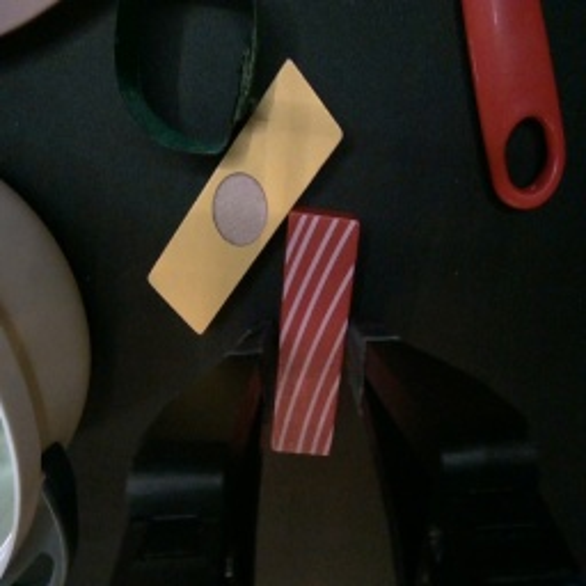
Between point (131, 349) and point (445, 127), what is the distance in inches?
5.39

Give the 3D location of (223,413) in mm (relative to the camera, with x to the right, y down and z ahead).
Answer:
(-16, 21, 83)

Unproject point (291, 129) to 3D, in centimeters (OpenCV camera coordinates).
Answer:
(-0.1, -4.0, 12.0)

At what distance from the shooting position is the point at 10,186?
0.437 ft

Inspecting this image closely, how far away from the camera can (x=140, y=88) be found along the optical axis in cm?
12.3

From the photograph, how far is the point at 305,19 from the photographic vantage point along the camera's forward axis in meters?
0.117

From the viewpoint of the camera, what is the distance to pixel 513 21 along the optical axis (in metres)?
0.110

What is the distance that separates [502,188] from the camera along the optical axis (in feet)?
0.405

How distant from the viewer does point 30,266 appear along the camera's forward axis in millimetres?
117

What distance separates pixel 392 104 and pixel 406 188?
23 mm

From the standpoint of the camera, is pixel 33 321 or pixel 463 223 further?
pixel 463 223

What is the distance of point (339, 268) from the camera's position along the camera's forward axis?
5.01 inches

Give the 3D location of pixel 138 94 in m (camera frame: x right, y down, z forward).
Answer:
(-0.053, -0.050, 0.121)

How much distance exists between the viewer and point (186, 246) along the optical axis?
0.131 m

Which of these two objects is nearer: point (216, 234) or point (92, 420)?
point (216, 234)

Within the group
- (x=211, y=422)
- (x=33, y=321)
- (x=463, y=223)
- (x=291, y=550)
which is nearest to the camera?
(x=211, y=422)

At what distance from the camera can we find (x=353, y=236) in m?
0.124

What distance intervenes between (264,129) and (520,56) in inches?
3.26

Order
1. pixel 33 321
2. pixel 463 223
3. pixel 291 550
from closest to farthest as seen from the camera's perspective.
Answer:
pixel 33 321 → pixel 463 223 → pixel 291 550

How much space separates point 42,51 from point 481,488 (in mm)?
162

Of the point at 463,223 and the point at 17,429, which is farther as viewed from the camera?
the point at 463,223

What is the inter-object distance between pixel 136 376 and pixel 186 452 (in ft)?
0.303

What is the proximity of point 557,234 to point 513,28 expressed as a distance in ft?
0.194
